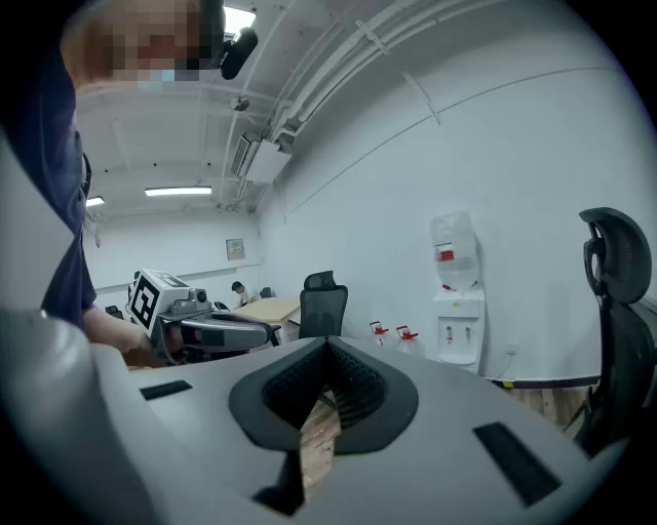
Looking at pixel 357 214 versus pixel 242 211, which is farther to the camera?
pixel 242 211

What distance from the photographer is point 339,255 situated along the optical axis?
1791mm

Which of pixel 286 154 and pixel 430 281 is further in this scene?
pixel 286 154

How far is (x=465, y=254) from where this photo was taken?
0.67 m

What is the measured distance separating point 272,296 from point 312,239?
2221 mm

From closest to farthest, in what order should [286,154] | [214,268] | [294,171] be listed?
[286,154], [294,171], [214,268]

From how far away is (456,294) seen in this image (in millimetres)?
740

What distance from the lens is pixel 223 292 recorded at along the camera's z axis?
11.204ft

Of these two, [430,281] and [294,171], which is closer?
[430,281]

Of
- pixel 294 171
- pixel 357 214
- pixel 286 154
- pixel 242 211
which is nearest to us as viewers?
pixel 357 214

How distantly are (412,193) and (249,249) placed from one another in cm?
397.3

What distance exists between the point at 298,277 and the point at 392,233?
5.766 feet

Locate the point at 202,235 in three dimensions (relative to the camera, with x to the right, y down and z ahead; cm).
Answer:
(-313.0, -63.3, 318.2)

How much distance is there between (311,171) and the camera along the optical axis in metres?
1.99

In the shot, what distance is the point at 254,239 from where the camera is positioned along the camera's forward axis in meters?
3.98

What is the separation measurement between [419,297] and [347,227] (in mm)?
995

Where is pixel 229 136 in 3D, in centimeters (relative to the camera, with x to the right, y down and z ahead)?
(-126.2, -157.4, 143.8)

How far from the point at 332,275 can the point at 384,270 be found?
48.4 centimetres

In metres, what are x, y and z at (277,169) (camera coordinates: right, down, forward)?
(-0.845, -1.503, 2.260)

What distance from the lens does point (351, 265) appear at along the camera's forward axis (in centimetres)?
166.7

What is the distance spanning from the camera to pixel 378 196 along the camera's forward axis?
1316mm

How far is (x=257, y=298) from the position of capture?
306.1 centimetres

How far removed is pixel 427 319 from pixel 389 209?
98.2 cm
